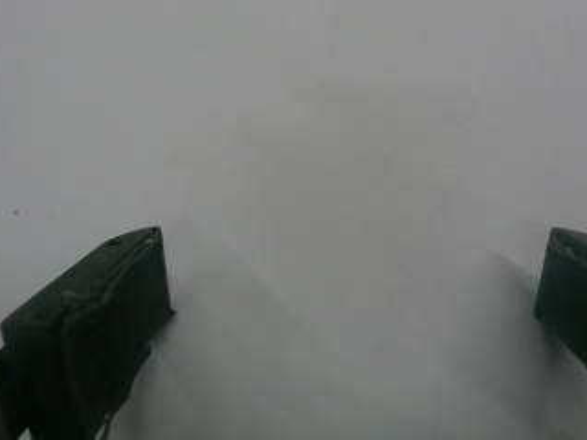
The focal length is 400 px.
From the camera, how far is the spot at pixel x=281, y=316 (cm)? Format: JSON
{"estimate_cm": 10.1}
Tell me if the spot at pixel x=573, y=226 is beyond 6.3 centimeters from the camera. Format: JSON
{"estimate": true}
At what distance from the camera does the spot at pixel x=22, y=43 appear (cm)? Format: JSON
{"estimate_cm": 15.1}
Is the spot at pixel x=63, y=33 nearer to the camera than the spot at pixel x=543, y=378, or the other way round? Format: JSON
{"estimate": "spot at pixel x=543, y=378"}
